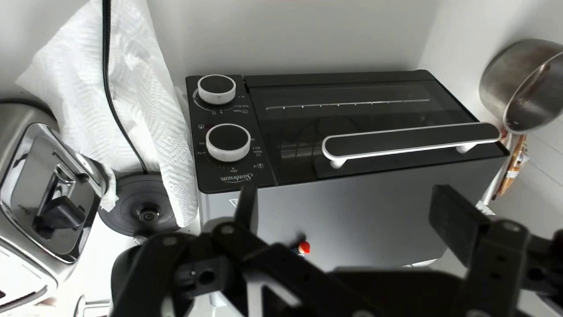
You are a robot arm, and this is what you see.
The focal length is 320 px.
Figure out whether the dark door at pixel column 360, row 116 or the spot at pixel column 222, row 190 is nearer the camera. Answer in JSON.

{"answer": "spot at pixel column 222, row 190"}

